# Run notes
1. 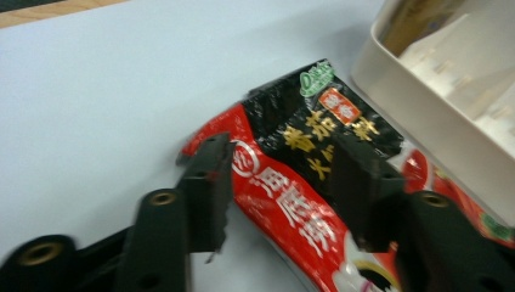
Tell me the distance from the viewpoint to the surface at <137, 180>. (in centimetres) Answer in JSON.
{"result_cm": 16.2}
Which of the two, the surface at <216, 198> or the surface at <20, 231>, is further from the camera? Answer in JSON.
{"result": "surface at <20, 231>"}
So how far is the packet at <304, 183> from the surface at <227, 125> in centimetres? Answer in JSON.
{"result_cm": 6.0}
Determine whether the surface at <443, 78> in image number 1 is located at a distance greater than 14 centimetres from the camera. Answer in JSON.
{"result": true}
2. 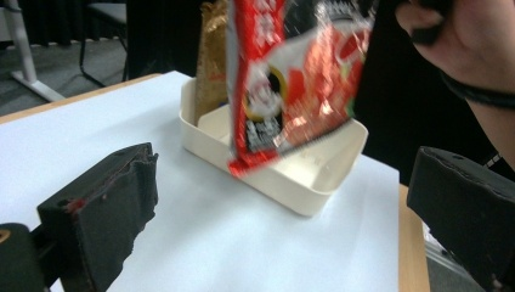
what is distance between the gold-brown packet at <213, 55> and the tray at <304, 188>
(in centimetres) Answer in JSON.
{"result_cm": 19.8}
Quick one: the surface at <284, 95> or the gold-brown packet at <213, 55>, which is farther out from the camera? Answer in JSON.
{"result": "gold-brown packet at <213, 55>"}
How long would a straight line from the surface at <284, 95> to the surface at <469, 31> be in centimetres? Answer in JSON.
{"result_cm": 17.7}
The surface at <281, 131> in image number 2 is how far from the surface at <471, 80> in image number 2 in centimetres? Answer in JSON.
{"result_cm": 20.1}
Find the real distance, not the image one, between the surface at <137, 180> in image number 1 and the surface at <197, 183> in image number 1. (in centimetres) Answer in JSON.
{"result_cm": 10.7}
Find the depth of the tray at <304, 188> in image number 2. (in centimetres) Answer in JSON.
{"result_cm": 29.5}
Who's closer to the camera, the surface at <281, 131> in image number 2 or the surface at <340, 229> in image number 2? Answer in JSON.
{"result": "surface at <281, 131> in image number 2"}
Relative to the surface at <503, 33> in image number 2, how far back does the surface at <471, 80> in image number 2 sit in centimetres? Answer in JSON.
{"result_cm": 3.6}
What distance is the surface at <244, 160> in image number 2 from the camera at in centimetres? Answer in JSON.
{"result_cm": 19.7}
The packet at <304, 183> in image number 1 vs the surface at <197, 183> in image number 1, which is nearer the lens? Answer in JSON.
{"result": "surface at <197, 183> in image number 1"}
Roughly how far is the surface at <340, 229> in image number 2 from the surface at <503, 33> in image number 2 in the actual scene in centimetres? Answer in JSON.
{"result_cm": 24.7}
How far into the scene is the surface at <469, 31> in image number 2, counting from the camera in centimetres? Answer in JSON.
{"result_cm": 22.8}
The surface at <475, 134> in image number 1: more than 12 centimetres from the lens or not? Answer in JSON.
{"result": true}
